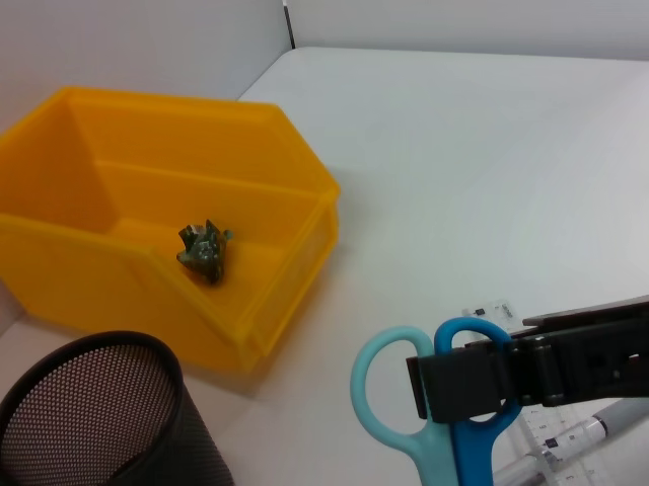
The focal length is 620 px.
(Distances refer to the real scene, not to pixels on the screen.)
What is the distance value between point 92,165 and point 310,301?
20.7 cm

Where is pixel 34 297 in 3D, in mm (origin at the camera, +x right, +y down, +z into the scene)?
(-190, 35, 420)

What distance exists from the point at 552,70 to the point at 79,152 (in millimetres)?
432

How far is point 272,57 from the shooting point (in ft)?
2.332

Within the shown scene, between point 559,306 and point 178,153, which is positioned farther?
point 178,153

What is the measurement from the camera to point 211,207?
0.464 metres

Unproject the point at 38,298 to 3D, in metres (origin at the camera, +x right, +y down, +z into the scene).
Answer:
(-0.188, 0.036, 0.418)

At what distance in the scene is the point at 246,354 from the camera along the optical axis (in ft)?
1.120

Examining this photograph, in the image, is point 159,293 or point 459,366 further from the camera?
point 159,293

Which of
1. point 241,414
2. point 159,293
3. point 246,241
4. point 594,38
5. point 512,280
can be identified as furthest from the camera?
point 594,38

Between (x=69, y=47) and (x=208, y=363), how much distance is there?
0.264 metres

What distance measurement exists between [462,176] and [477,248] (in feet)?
0.278

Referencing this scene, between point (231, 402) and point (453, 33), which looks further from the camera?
point (453, 33)

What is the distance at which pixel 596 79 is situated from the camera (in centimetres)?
56.7

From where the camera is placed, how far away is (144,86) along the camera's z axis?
53.7 cm

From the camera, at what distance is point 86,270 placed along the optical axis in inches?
13.80

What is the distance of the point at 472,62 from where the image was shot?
0.633 meters

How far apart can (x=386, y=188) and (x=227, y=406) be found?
22.4 centimetres

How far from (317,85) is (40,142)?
0.306m

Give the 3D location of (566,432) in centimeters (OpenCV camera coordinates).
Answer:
(12.6, 9.5, 31.5)

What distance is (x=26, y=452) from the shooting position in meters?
0.273

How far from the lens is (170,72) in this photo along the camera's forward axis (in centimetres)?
56.5

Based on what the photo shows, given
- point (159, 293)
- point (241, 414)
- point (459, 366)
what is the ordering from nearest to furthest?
point (459, 366)
point (159, 293)
point (241, 414)
